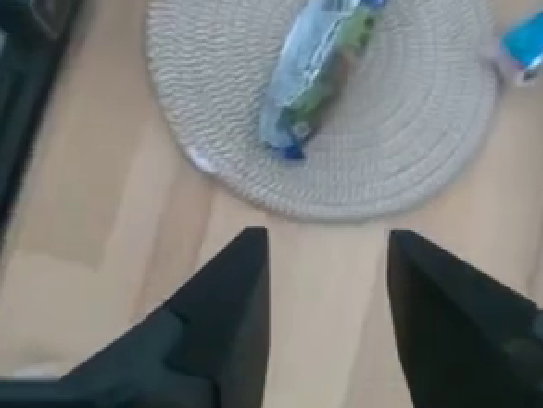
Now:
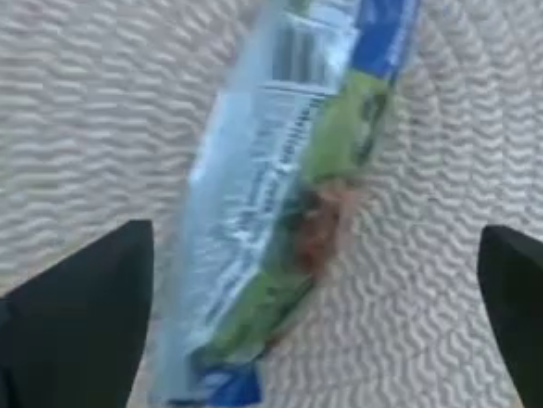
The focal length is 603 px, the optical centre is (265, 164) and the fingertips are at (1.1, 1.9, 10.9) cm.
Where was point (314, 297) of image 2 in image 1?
[337, 108]
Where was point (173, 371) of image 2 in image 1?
[269, 126]
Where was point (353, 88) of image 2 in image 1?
[360, 12]
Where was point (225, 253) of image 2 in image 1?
[296, 80]
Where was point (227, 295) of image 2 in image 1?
[297, 92]
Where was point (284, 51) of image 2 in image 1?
out of view
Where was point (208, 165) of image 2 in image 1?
[290, 44]
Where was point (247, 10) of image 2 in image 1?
out of view
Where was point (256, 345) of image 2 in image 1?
[307, 125]
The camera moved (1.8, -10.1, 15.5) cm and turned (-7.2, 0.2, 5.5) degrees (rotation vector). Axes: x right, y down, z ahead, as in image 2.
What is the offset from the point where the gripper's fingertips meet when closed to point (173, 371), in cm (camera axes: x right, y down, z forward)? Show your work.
In image 1: (269, 126)
Lens distortion: small
Without the rotation = (269, 126) rotated by (7.2, -0.2, -5.5) degrees = (260, 49)
Shift in y = 49 - 371 = -322 px
Pixels from centre = 49 - 164 = -115 px
Depth = (focal length · move down - pixels from centre · move ahead) / shift = (603 · (-10.1) - (-115) · 15.5) / (-322) = (-6090.3 - (-1782.5)) / (-322) = -4307.8 / (-322) = 13.4 cm
Right of the camera = (x - centre x) · depth / focal length = (173 - 265) · 13.4 / 603 = -2.0 cm
Down from the camera = (y - centre y) · depth / focal length = (371 - 164) · 13.4 / 603 = 4.6 cm
From the fingertips = (right, down, depth) - fingertips = (-2.0, 4.6, 13.4) - (1.1, 1.9, 10.9) = (-3.1, 2.7, 2.5) cm
Between the fingers? no
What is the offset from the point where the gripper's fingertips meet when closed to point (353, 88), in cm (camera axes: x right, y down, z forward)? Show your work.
In image 1: (360, 12)
Lens distortion: small
Without the rotation = (360, 12) rotated by (7.2, -0.2, -5.5) degrees = (342, -80)
Shift in y = -80 - 88 = -168 px
Pixels from centre = -80 - 164 = -244 px
Depth = (focal length · move down - pixels from centre · move ahead) / shift = (603 · (-10.1) - (-244) · 15.5) / (-168) = (-6090.3 - (-3782)) / (-168) = -2308.3 / (-168) = 13.7 cm
Right of the camera = (x - centre x) · depth / focal length = (353 - 265) · 13.7 / 603 = 2.0 cm
Down from the camera = (y - centre y) · depth / focal length = (88 - 164) · 13.7 / 603 = -1.7 cm
From the fingertips = (right, down, depth) - fingertips = (2.0, -1.7, 13.7) - (1.1, 1.9, 10.9) = (0.9, -3.6, 2.8) cm
Between the fingers? no
